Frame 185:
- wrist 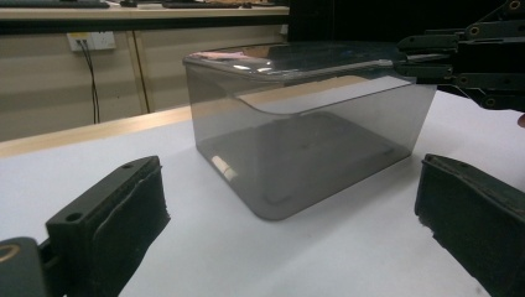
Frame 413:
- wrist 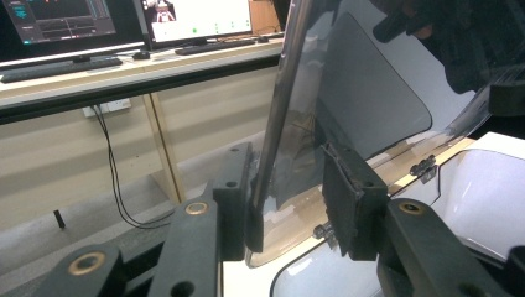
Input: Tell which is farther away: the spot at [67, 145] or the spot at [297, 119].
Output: the spot at [67, 145]
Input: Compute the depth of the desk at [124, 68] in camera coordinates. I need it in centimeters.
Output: ~109 cm
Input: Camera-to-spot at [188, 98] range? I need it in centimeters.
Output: ~129 cm
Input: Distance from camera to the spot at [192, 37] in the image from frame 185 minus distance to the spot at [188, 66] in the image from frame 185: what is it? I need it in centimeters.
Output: ~116 cm
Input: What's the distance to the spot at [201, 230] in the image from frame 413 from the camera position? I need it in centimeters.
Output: ~6 cm
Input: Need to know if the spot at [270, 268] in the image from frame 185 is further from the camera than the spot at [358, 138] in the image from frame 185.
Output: nope
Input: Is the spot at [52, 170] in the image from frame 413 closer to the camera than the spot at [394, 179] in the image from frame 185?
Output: nope
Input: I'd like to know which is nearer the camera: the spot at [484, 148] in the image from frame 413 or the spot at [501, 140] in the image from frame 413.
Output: the spot at [484, 148] in the image from frame 413
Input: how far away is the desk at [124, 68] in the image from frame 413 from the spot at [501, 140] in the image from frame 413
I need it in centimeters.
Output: ~119 cm
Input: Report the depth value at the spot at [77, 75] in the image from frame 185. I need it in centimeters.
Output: ~117 cm
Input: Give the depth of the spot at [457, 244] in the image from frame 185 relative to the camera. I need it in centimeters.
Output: ~8 cm
